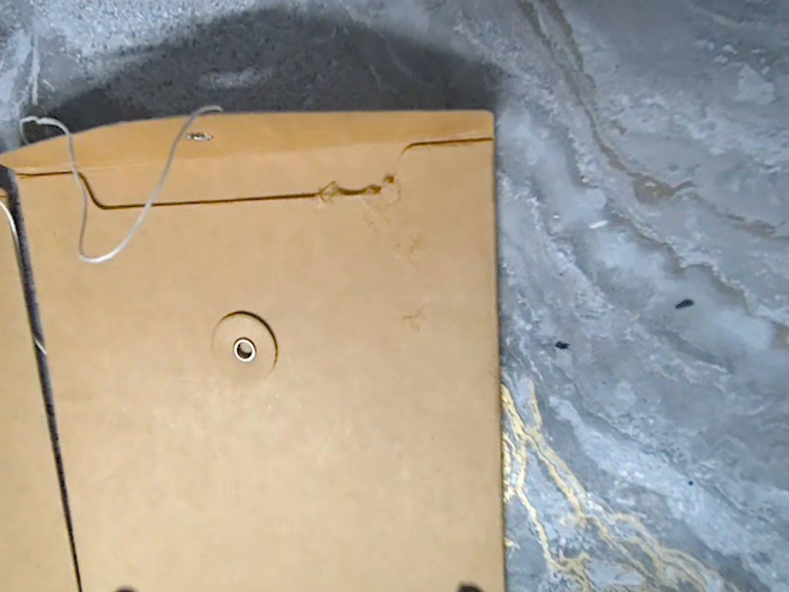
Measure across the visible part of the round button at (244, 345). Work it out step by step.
Actual span ≈ 2.4 cm
Opposite edges: (236, 313), (253, 380)
Apparent span = √((253 - 236)² + (380 - 313)²) = 69 px
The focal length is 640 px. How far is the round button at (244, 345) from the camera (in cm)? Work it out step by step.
Distance from the camera = focal length · actual span / apparent span = 640 · 2.4 / 69 = 22.3 cm
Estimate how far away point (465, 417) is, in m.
0.211
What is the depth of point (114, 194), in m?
0.232
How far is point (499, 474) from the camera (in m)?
0.211
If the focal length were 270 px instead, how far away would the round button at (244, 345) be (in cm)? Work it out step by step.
Distance from the camera = focal length · actual span / apparent span = 270 · 2.4 / 69 = 9.4 cm
